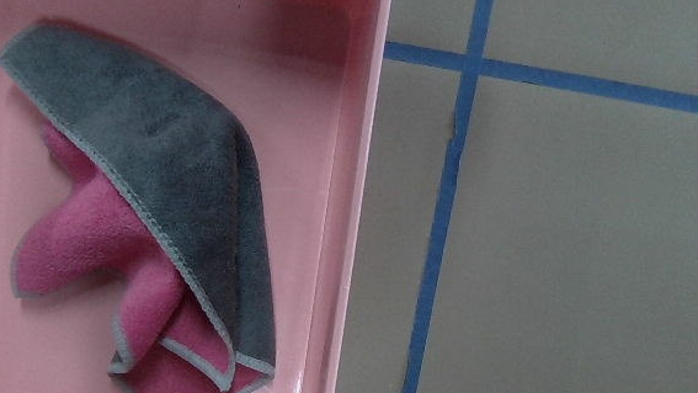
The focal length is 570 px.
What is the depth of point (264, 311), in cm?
34.4
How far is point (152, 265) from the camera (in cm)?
31.2
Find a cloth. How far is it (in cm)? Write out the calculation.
Pixel: (155, 165)
Edges: (24, 238), (263, 221)
Size in the image = √((263 − 24)² + (238 − 221)²) = 240 px
True size ≈ 13.6 cm
Distance = focal length × true size / size in the image = 570 × 13.6 / 240 = 32.3 cm
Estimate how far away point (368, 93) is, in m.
0.242
